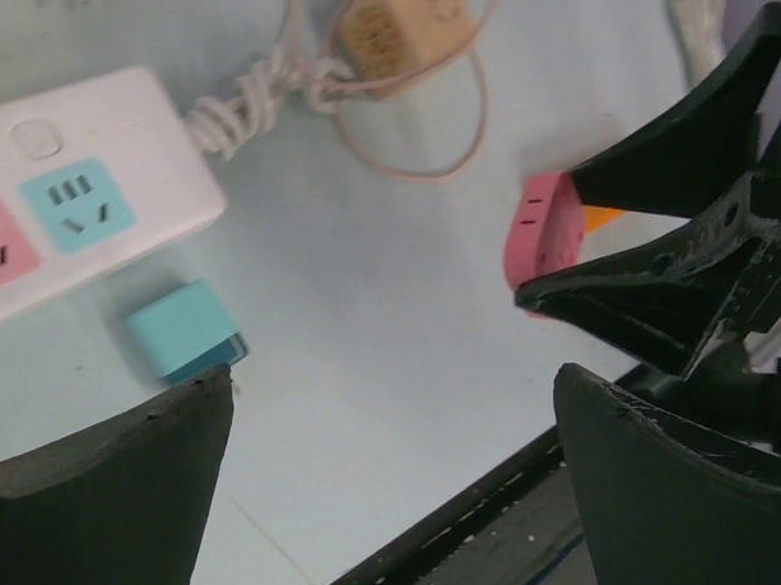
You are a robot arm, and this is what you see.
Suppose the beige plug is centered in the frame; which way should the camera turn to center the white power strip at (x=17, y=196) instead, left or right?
Left.
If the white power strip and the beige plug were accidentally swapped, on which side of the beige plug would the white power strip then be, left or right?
Right.
